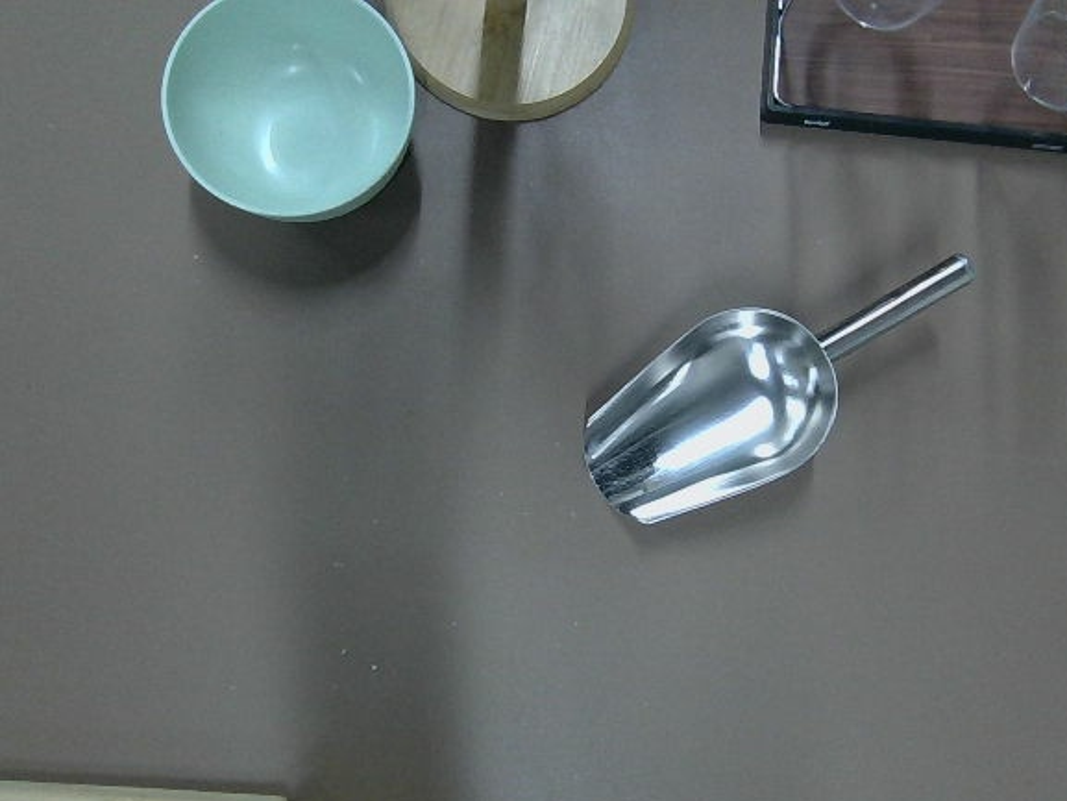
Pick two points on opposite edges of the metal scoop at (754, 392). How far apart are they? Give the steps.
Physical span ~ 21.6 cm
Endpoints: (593, 473), (940, 299)
Span in pixels = sqrt((940 - 593)**2 + (473 - 299)**2) = 388 px
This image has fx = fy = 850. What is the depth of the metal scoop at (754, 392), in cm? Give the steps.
Distance from the camera = focal length * physical span / span in pixels = 850 * 21.6 / 388 = 47.3 cm
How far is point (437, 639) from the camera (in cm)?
49.0
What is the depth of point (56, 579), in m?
0.48
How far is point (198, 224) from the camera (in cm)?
50.5
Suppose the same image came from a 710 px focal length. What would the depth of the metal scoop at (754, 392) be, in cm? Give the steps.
Distance from the camera = focal length * physical span / span in pixels = 710 * 21.6 / 388 = 39.5 cm
